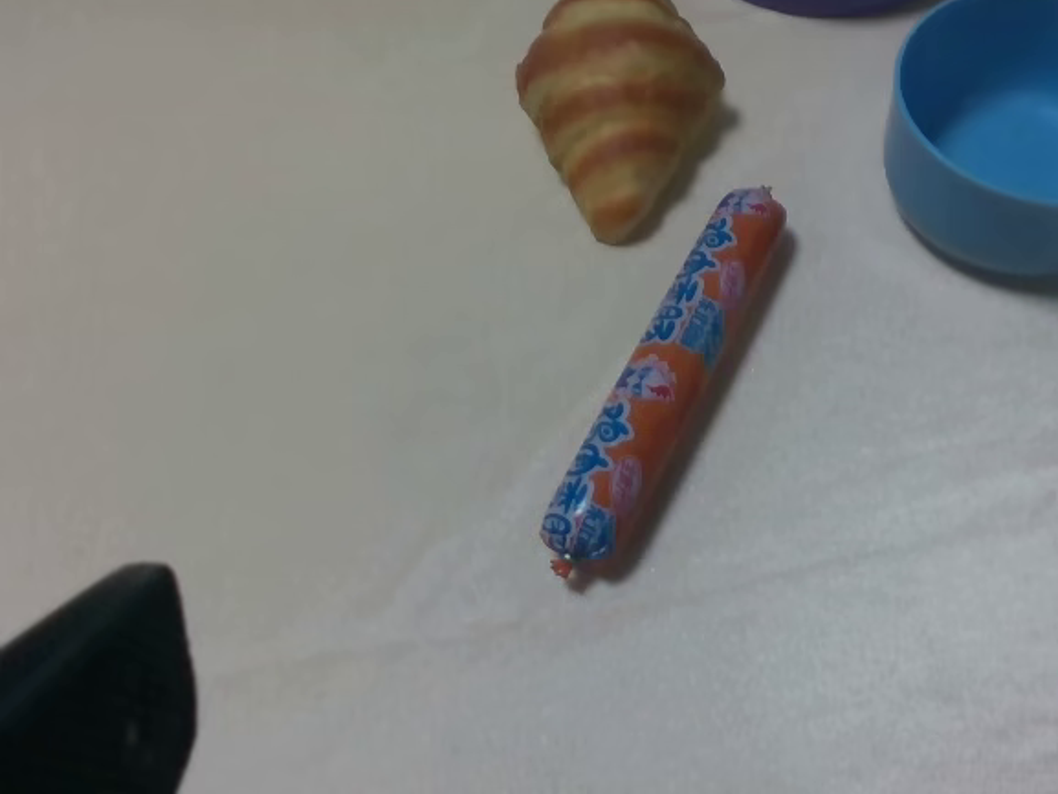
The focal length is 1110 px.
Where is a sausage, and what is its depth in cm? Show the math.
Pixel: (606, 492)
Opposite edges: (628, 362), (698, 401)
Apparent size = sqrt((698 - 628)^2 + (401 - 362)^2) = 80 px
Actual size: about 2.8 cm
Distance from the camera = focal length * actual size / apparent size = 1110 * 2.8 / 80 = 38.9 cm
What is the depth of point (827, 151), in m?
0.473
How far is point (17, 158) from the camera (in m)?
0.481
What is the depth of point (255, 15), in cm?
52.5
